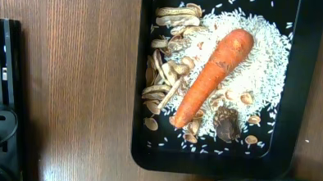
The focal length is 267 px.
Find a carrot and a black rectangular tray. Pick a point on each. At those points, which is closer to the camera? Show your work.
Carrot: pixel (209, 75), depth ≈ 29.4 cm
Black rectangular tray: pixel (230, 157), depth ≈ 34.9 cm
Compare the depths: 29.4 < 34.9
Closer: carrot
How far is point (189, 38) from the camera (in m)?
0.314
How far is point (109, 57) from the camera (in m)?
0.319
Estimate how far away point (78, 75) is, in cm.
32.3
